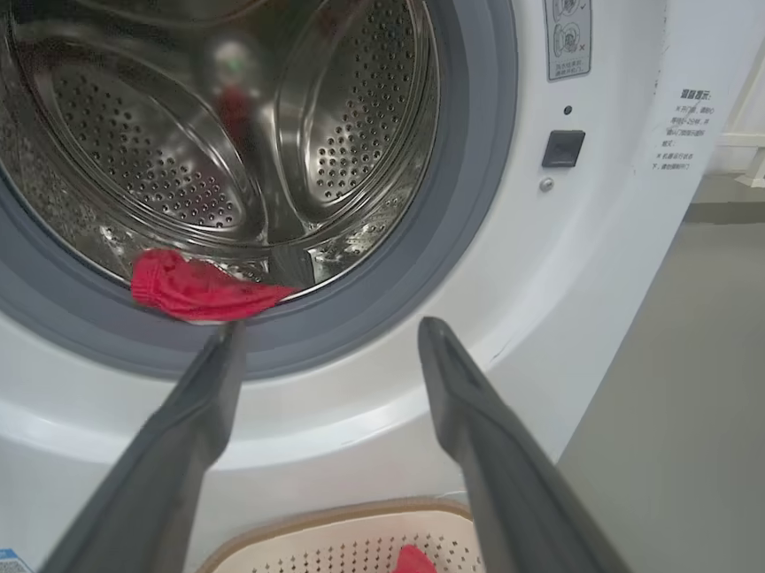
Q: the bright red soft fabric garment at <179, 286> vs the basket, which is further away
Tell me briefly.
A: It would be the basket.
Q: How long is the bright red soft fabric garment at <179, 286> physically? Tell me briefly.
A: About 0.099 m.
